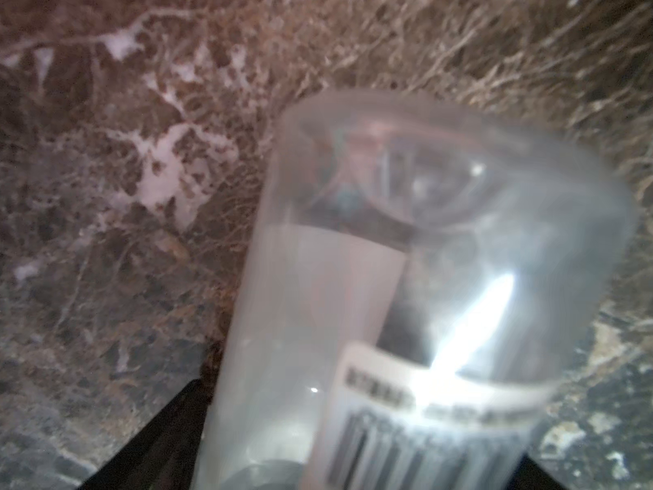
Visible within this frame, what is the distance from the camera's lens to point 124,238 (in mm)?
85

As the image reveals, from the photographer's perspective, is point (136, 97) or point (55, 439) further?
point (55, 439)

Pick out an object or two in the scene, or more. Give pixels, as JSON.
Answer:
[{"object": "clear plastic bottle", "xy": [420, 276]}]

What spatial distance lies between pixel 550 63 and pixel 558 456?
0.126 m

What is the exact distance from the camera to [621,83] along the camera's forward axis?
0.259 ft

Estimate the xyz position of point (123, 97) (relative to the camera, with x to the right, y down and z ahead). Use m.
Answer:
(-0.059, -0.040, 0.076)

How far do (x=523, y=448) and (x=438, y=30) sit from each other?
13.5 cm

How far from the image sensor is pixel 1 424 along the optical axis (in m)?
0.098

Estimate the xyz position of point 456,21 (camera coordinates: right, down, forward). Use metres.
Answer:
(0.035, -0.057, 0.074)

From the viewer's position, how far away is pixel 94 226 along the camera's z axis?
8.3 cm

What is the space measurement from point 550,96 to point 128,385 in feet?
0.524

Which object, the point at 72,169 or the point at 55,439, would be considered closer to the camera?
the point at 72,169

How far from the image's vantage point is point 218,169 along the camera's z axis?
0.265 ft

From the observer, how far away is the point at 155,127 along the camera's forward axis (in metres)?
0.078

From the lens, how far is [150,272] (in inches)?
3.43

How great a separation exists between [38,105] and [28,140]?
0.010 metres

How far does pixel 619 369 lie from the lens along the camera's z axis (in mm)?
100
